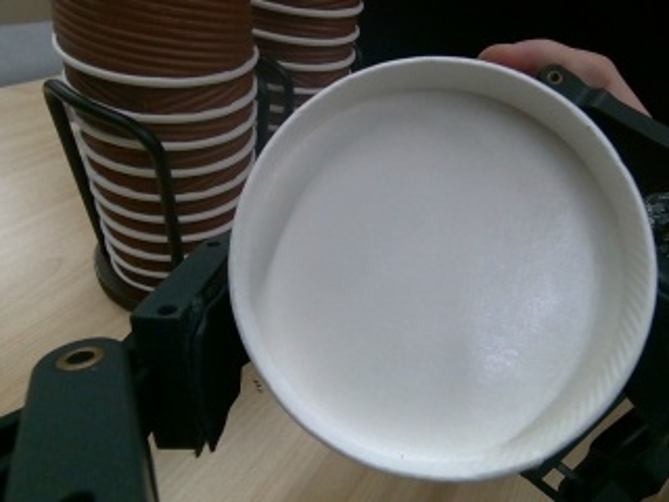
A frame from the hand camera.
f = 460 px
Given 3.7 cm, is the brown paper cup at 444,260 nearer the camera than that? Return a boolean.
false

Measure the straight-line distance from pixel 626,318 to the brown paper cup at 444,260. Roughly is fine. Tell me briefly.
Around 3 cm.

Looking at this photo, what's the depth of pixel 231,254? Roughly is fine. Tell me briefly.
Close to 8 cm.

